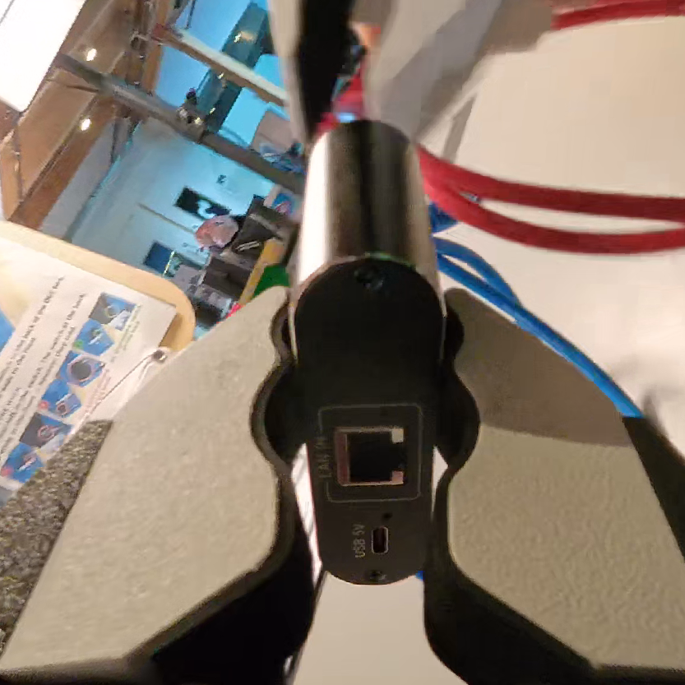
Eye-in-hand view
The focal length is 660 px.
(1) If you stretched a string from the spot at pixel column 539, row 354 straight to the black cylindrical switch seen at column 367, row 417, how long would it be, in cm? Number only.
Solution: 2.9
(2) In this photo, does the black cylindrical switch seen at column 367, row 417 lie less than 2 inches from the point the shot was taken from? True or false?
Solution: False
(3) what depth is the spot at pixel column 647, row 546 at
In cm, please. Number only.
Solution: 7.3
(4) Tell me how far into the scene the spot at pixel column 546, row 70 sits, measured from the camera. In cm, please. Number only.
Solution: 49.3
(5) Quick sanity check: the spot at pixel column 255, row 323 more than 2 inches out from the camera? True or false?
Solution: True
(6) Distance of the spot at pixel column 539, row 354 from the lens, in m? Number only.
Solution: 0.105
